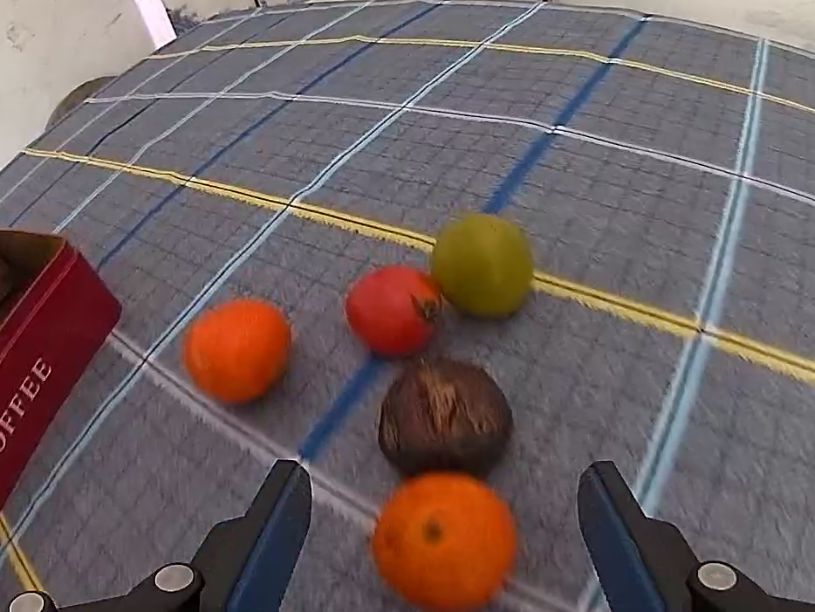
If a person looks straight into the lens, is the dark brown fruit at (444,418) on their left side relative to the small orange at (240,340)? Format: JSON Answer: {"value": "yes"}
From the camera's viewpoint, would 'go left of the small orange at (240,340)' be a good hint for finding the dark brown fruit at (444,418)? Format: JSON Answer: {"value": "no"}
